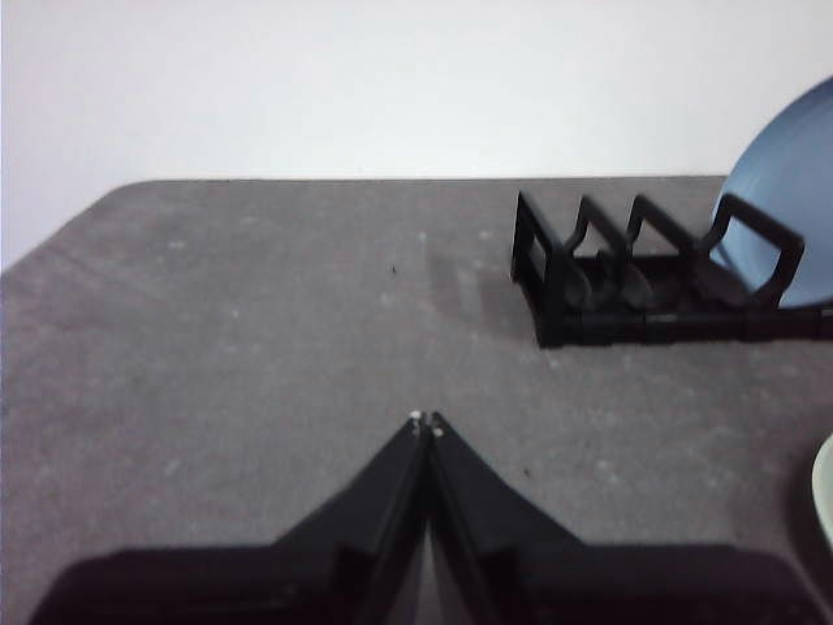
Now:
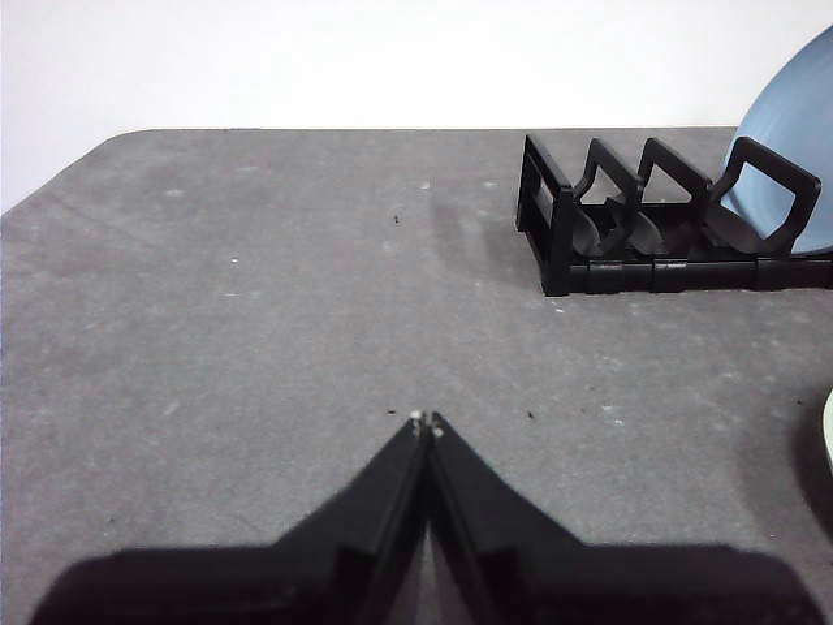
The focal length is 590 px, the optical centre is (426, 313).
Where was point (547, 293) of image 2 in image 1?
[542, 346]
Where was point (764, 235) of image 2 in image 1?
[752, 288]
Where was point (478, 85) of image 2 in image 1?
[472, 137]
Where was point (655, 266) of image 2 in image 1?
[646, 319]
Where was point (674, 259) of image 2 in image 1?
[665, 313]
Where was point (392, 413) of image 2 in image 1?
hidden
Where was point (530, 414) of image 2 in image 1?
[526, 471]
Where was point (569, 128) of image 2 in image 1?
[562, 177]
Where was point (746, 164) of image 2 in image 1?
[733, 218]
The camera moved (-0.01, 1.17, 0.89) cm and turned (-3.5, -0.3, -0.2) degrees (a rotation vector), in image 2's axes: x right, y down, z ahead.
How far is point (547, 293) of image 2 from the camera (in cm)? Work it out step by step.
Match in image 1: (542, 346)
Lens distortion: small
With the camera's turn undone = (542, 346) rotated by (3.5, 0.3, 0.2) degrees = (545, 310)
Parallax in y = 310 - 293 = 17 px
Pixels from centre = 310 - 313 = -3 px
Depth = (focal length * move down - pixels from centre * move ahead) / parallax = (590 * 1.17 - (-3) * 0.89) / 17 = (690.3 - (-2.67)) / 17 = 692.97 / 17 = 40.8 cm
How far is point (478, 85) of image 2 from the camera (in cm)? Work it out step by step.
Match in image 1: (472, 137)
Lens distortion: small
With the camera's turn undone = (472, 137) rotated by (3.5, 0.3, 0.2) degrees = (477, 97)
Parallax in y = 97 - 85 = 12 px
Pixels from centre = 97 - 313 = -216 px
Depth = (focal length * move down - pixels from centre * move ahead) / parallax = (590 * 1.17 - (-216) * 0.89) / 12 = (690.3 - (-192.24)) / 12 = 882.54 / 12 = 73.5 cm
